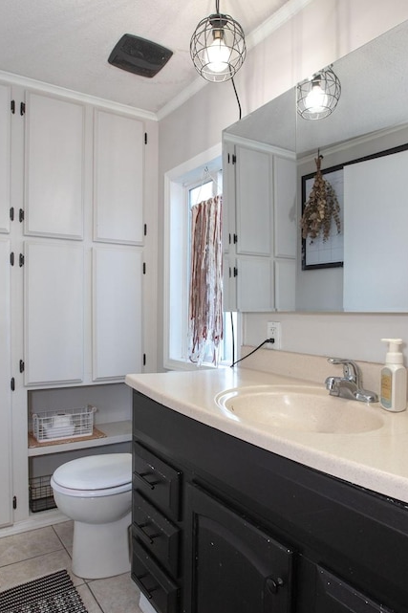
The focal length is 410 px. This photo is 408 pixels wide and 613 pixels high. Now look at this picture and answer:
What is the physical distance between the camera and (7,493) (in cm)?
218

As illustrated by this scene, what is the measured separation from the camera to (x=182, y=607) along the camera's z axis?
1.24m

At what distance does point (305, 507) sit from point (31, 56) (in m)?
2.35

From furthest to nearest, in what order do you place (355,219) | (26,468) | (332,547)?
(26,468) > (355,219) > (332,547)

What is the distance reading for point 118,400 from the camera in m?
2.82

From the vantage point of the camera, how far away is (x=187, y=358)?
8.41 ft

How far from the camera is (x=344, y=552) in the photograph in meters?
0.73

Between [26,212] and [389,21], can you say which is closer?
[389,21]

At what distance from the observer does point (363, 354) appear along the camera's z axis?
1.38 m

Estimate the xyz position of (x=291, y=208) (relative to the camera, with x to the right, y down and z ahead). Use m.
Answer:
(0.34, -0.38, 1.62)

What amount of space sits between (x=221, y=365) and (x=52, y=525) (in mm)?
1354

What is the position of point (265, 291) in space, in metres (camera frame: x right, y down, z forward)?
(0.26, -0.06, 1.77)

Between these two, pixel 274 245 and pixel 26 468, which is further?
pixel 26 468

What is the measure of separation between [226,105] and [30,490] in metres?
2.36

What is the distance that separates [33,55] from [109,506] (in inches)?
86.7

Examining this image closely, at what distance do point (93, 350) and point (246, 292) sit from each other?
1.12 metres

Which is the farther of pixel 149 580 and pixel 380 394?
pixel 149 580

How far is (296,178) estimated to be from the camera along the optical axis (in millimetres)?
1600

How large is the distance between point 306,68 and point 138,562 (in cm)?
201

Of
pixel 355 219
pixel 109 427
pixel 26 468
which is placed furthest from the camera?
pixel 109 427

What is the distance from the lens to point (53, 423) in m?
2.37

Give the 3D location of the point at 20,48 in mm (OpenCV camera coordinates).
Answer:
(-895, -1253, 2022)

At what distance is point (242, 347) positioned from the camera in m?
1.94
